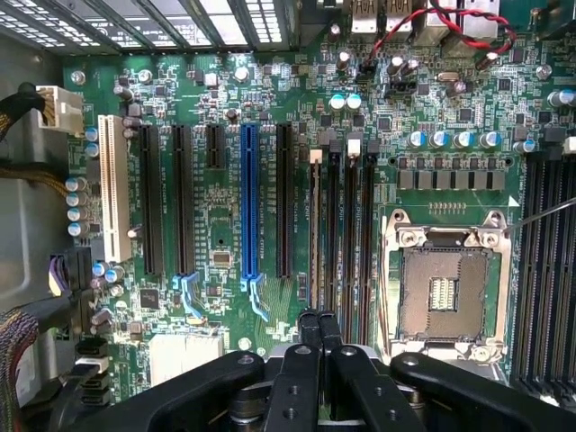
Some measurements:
> how far is it the motherboard near (255, 188) to the square processor socket near (443, 279)
Use a full sentence.
The distance of the motherboard near (255, 188) from the square processor socket near (443, 279) is about 4.9 in.
> Check whether the width of the square processor socket is under 0.83 in. True or false?
false
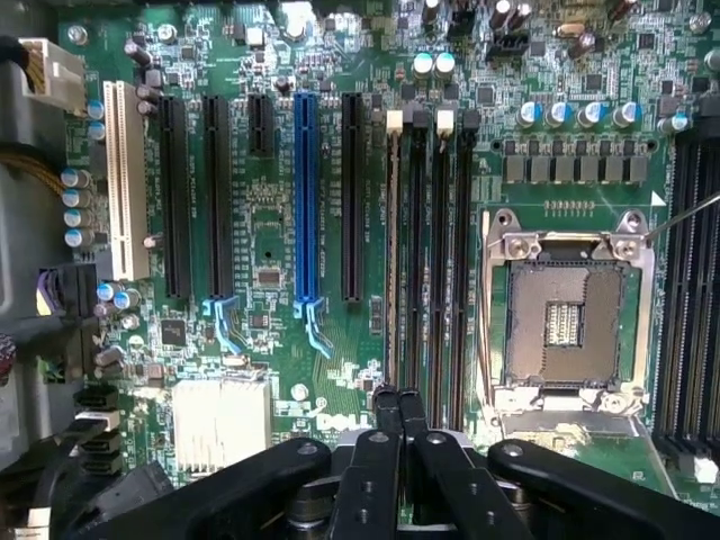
> how far is it the square processor socket near (564, 317) to the motherboard near (331, 203)
Use a full sentence.
The distance of the square processor socket near (564, 317) from the motherboard near (331, 203) is about 4.6 in.
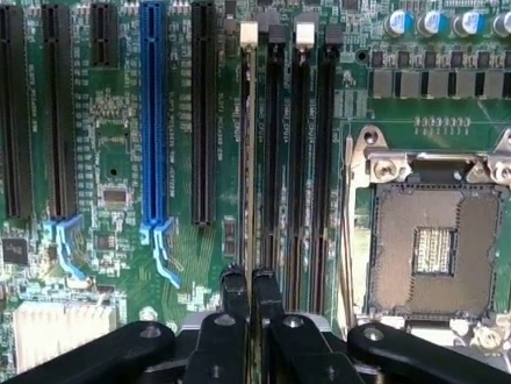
> how far is it the square processor socket near (436, 232) to the motherboard near (292, 72)
Use a full sentence.
The distance of the square processor socket near (436, 232) from the motherboard near (292, 72) is about 3.5 in.
